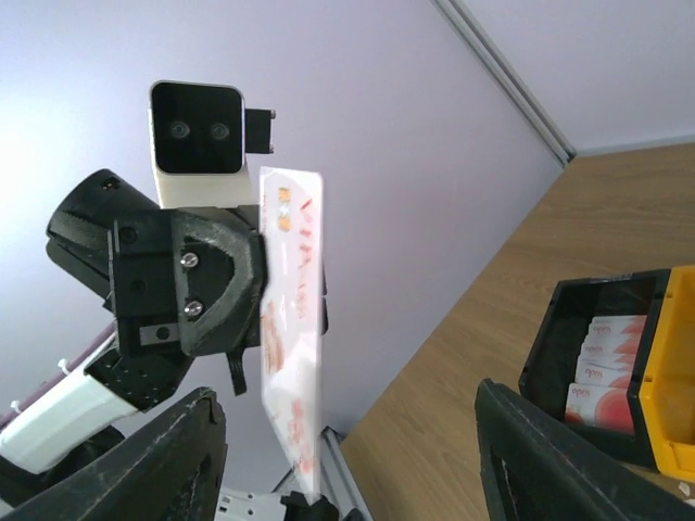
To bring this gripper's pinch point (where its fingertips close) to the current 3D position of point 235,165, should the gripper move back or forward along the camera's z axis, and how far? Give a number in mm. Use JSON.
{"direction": "forward", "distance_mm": 120}

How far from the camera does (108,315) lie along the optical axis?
0.678 meters

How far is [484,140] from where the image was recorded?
81.2 cm

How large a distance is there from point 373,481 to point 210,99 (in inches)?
23.47

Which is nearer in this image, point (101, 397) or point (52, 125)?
point (101, 397)

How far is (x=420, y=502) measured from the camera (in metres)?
0.539

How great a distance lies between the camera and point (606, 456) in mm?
62

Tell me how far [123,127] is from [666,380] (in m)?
0.739

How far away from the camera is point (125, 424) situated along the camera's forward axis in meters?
0.653

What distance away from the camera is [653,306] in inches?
15.24

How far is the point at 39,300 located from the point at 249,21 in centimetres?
54.4

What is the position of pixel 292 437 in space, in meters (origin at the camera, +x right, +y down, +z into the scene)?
(-0.016, 0.051, 0.123)

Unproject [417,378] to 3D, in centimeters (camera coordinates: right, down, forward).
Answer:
(11.5, 19.6, 71.7)

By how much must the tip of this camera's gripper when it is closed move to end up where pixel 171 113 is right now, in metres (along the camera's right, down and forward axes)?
(-0.083, -0.102, 0.100)

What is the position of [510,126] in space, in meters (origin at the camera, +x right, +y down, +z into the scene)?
(0.315, -0.265, 0.823)

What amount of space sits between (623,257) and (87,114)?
786 mm

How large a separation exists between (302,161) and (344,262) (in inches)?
7.54

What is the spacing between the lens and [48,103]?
61.0 cm

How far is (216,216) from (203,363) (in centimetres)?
61.9

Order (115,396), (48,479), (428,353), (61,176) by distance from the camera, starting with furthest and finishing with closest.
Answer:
(428,353), (61,176), (48,479), (115,396)

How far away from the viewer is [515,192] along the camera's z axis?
33.23 inches

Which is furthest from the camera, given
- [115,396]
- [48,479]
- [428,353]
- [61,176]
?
[428,353]

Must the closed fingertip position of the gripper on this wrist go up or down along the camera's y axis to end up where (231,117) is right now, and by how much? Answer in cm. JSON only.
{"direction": "up", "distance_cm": 10.4}

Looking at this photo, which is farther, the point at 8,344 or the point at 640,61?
the point at 8,344

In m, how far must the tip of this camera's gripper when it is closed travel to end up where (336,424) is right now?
0.768

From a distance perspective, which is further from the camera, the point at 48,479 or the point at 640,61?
the point at 640,61

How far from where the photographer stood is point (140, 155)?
0.654 meters
